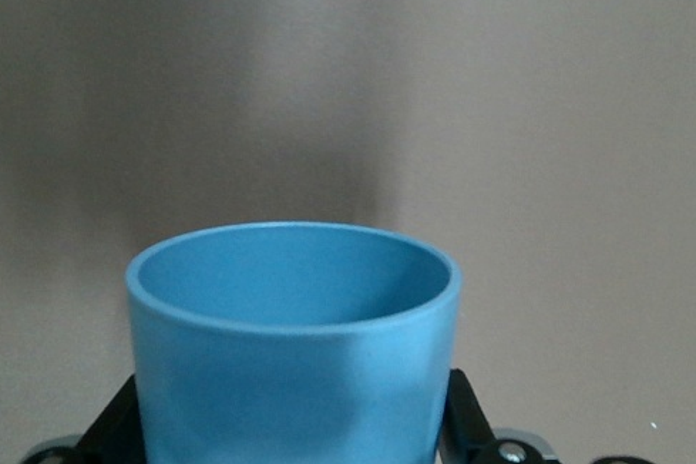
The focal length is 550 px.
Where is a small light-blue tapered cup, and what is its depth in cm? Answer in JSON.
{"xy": [292, 340], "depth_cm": 11.1}
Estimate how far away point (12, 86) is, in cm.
19.0
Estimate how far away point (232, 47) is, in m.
0.201
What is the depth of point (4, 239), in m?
0.192
